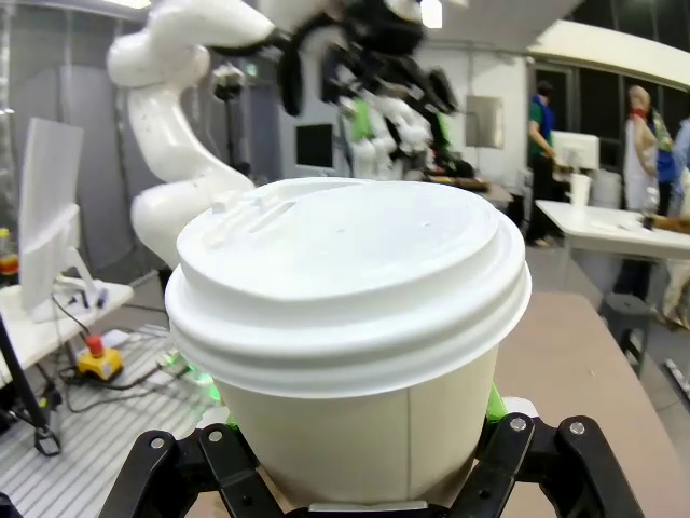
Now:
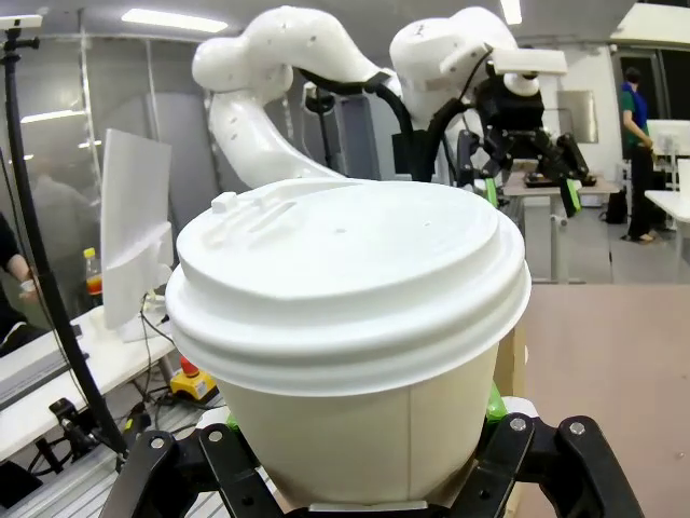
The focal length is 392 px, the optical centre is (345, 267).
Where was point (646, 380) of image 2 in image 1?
[504, 370]
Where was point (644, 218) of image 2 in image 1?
[541, 224]
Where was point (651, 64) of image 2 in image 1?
[566, 79]
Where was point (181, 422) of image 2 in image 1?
[90, 400]
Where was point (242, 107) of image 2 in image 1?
[155, 101]
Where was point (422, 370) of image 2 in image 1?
on the gripper
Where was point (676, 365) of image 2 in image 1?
[535, 359]
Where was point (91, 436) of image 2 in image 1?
[11, 413]
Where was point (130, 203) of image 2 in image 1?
[47, 187]
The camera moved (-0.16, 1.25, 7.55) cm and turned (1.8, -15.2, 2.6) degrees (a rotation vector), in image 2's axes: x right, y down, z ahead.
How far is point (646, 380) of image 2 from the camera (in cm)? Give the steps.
Match in image 1: (504, 370)
Lens distortion: too large to triangulate
Depth by eye ≈ 36.6 cm
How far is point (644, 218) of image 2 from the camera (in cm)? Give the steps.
Match in image 1: (541, 224)
Lens distortion: too large to triangulate
Depth by eye ≈ 332.8 cm
